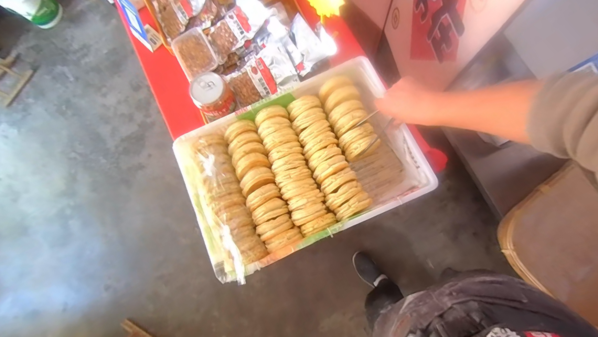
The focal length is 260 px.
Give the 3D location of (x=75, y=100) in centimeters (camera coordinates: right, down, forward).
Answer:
(-158.2, -47.9, 186.6)

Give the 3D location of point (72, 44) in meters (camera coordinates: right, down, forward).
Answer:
(-1.683, -0.919, 1.959)

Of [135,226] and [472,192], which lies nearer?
[472,192]

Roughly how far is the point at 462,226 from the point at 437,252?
195mm

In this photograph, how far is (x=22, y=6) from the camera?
1816mm

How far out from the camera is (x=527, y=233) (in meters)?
1.146

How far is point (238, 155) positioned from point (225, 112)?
156mm

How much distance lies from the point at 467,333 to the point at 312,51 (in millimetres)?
748

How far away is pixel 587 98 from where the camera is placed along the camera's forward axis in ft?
0.941

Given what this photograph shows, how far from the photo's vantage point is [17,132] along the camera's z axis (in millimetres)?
1839

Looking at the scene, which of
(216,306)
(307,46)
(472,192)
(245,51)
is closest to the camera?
(307,46)

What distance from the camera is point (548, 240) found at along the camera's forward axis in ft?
3.693

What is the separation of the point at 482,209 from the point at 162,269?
6.094 ft

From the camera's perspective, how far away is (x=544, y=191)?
3.435ft

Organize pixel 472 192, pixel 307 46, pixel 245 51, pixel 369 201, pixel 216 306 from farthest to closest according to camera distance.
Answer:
pixel 216 306 → pixel 472 192 → pixel 245 51 → pixel 307 46 → pixel 369 201

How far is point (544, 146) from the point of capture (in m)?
0.338

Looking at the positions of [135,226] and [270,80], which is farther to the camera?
[135,226]

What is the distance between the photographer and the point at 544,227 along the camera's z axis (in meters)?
1.111

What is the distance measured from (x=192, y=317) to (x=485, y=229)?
1.703 meters

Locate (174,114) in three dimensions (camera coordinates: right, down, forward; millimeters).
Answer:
(-445, -191, 943)

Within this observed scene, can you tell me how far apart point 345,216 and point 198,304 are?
128.8 centimetres

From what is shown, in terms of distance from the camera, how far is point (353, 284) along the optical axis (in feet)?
4.912

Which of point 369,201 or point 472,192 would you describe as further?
point 472,192
